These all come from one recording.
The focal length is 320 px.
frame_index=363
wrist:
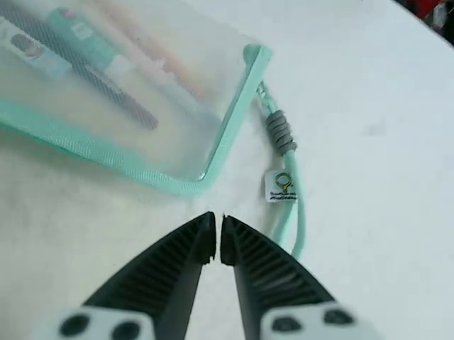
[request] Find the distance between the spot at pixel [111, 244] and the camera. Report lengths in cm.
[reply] 20.3 centimeters
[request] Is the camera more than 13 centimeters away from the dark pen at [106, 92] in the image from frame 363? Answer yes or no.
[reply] yes
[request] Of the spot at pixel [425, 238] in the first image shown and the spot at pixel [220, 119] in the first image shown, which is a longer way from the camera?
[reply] the spot at pixel [425, 238] in the first image shown
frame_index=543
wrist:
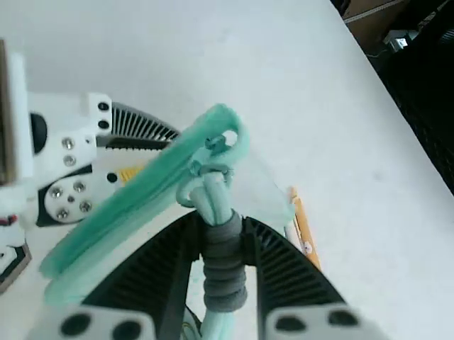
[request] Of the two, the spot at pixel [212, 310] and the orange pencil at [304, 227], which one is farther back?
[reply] the orange pencil at [304, 227]
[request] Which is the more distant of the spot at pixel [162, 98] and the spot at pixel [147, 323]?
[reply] the spot at pixel [162, 98]
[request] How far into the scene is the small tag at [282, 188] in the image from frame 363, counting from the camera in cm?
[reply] 24.9 centimeters
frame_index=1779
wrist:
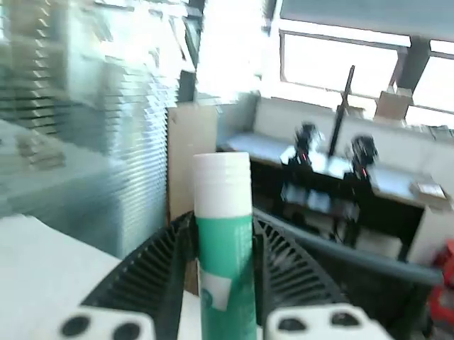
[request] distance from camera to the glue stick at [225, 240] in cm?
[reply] 12.0 centimeters
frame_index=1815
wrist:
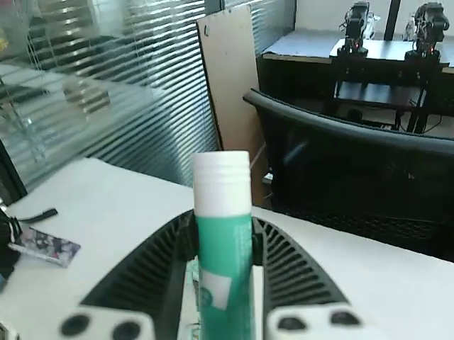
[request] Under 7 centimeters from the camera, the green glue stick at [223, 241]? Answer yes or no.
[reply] no
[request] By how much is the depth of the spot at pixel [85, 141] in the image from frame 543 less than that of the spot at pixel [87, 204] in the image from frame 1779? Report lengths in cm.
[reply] 79.8 centimeters
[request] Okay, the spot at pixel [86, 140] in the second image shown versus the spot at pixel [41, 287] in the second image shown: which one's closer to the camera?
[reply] the spot at pixel [86, 140] in the second image shown
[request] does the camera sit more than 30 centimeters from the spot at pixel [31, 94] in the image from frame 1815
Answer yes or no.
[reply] yes
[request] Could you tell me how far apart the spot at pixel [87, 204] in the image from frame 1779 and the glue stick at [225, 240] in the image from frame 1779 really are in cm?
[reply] 96.4 centimeters
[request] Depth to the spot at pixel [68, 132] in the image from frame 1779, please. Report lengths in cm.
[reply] 85.4 centimeters
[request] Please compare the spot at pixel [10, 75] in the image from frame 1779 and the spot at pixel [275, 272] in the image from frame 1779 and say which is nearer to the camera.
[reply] the spot at pixel [275, 272] in the image from frame 1779
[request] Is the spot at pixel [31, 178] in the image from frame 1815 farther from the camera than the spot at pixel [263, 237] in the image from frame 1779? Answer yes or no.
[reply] yes
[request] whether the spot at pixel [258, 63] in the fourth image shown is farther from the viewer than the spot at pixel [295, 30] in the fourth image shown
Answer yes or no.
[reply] no
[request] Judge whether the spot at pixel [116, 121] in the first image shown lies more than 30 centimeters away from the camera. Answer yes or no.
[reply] no
